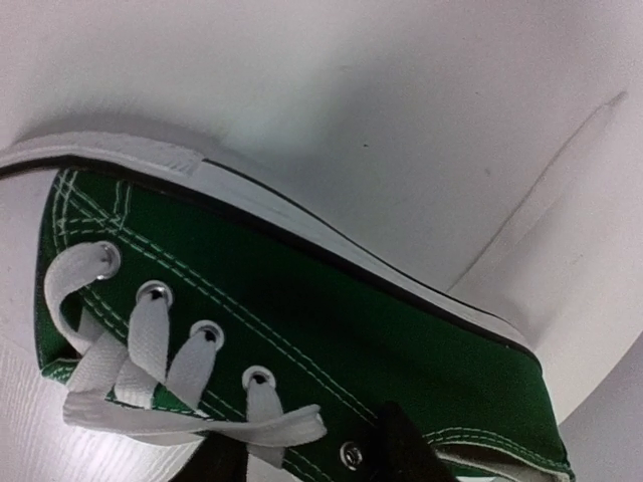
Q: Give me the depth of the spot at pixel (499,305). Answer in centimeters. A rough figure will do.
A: 14
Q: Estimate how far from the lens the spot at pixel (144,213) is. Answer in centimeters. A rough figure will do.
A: 8
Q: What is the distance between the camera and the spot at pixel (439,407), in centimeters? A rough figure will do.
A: 9
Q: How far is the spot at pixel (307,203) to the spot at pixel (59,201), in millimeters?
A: 77
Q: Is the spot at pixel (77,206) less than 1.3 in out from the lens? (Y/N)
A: N
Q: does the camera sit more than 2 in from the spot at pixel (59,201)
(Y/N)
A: Y
